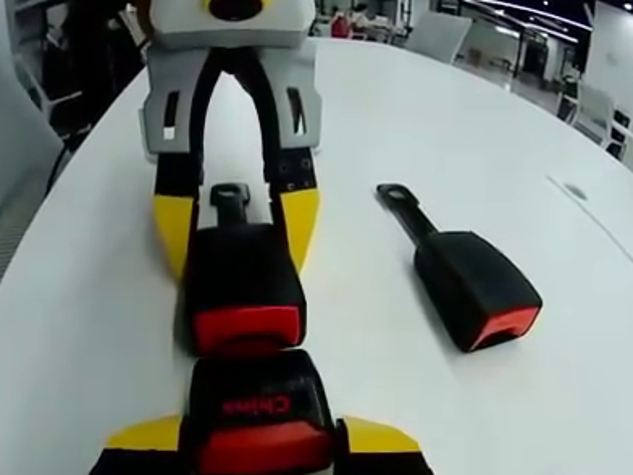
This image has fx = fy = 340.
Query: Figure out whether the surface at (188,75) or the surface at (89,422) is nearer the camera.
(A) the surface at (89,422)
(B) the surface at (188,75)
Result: A
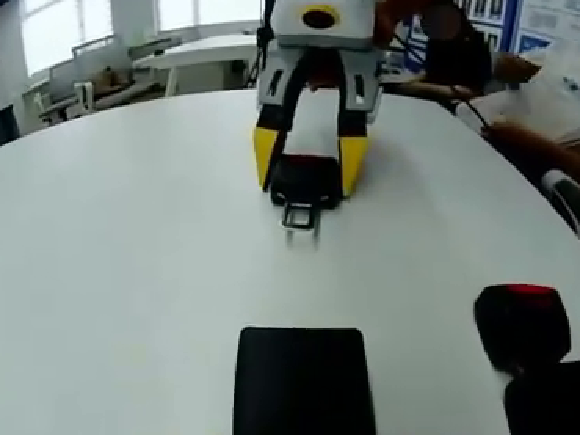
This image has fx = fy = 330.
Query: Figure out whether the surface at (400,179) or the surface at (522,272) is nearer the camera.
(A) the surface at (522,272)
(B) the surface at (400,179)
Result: A
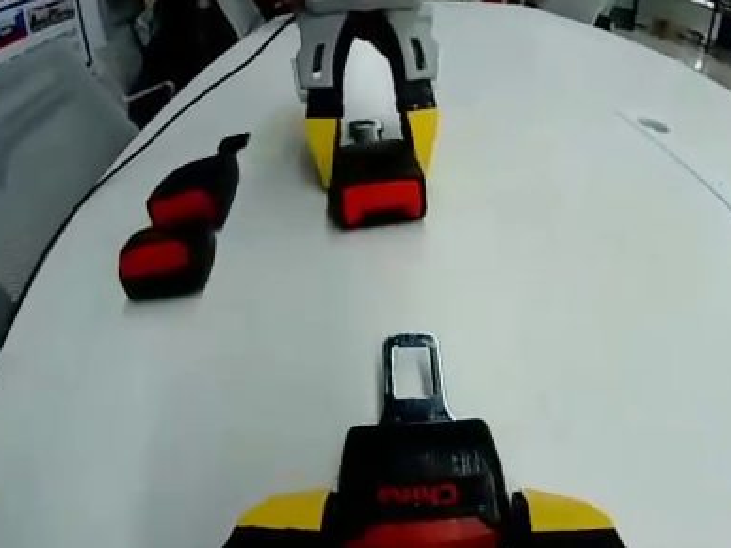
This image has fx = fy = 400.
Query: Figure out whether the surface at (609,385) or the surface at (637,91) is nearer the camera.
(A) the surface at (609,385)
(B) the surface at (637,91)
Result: A
